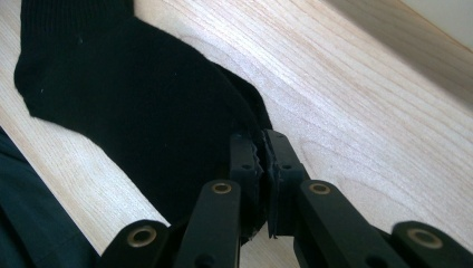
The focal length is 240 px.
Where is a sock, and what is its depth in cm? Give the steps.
Location: (112, 80)
Edge pixels: (91, 140), (171, 37)
Size in the image = sqrt((171 - 91)^2 + (140 - 37)^2) = 130 px
Physical size ≈ 8.2 cm
Depth = focal length * physical size / size in the image = 240 * 8.2 / 130 = 15.1 cm
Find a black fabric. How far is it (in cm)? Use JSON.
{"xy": [44, 241], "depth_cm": 21.2}
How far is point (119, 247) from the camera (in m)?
0.05
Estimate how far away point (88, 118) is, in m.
0.15
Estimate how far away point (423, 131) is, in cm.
12.4
